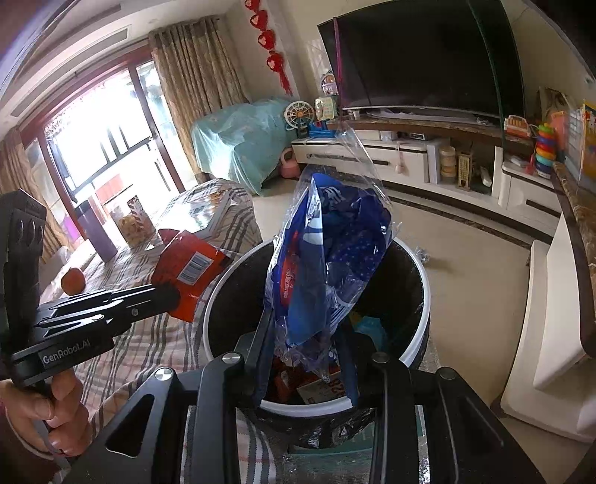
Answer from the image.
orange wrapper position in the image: <189, 268>
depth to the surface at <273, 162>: 1.77 m
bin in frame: yep
